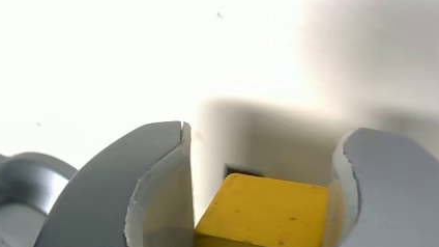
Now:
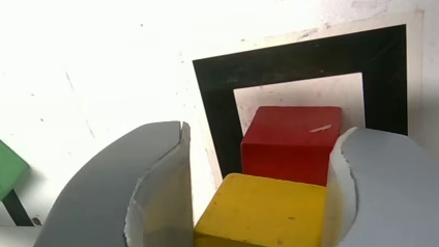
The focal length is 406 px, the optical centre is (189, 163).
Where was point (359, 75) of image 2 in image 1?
out of view
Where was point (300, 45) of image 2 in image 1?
out of view
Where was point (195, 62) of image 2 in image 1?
out of view
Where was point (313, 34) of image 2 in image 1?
out of view
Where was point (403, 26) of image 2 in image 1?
out of view
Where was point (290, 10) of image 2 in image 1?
out of view
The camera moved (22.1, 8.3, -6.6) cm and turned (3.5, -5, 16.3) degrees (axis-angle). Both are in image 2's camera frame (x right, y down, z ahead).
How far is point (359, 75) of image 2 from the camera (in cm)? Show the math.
Match in image 1: out of view, so can't triangulate
Depth by eye ≈ 18.4 cm
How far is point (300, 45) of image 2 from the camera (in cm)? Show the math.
Match in image 1: out of view, so can't triangulate
Depth by eye ≈ 18.6 cm
